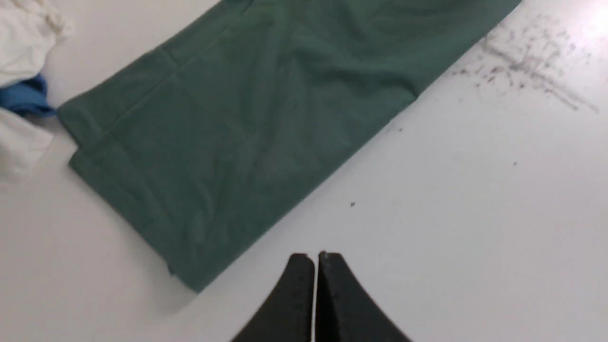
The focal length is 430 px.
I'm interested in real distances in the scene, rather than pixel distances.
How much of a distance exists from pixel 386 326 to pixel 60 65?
0.548m

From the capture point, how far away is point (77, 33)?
519 millimetres

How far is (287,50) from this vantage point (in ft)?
1.531

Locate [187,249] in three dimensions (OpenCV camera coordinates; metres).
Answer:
(-0.120, 0.074, 0.438)

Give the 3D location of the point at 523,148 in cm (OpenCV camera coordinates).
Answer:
(23.2, -2.9, 46.1)

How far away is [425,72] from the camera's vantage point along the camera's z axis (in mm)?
457

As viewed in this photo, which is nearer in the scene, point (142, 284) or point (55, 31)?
point (142, 284)

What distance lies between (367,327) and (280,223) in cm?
36.9

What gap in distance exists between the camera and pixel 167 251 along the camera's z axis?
17.26 inches

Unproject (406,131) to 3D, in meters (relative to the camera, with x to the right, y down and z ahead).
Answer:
(0.110, -0.049, 0.471)

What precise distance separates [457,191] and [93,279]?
384mm

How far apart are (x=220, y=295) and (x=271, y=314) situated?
0.364 m

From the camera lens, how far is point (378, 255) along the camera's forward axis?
43.2 centimetres

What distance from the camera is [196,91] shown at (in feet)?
1.611

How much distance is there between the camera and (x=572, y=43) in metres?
0.501

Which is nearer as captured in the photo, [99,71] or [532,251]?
[532,251]

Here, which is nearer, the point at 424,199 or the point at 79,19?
the point at 424,199

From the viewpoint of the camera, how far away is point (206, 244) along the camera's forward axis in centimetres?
43.9

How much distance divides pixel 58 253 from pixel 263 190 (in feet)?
0.723

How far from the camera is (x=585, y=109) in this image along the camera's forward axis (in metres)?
0.473

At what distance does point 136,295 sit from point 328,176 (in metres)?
0.227
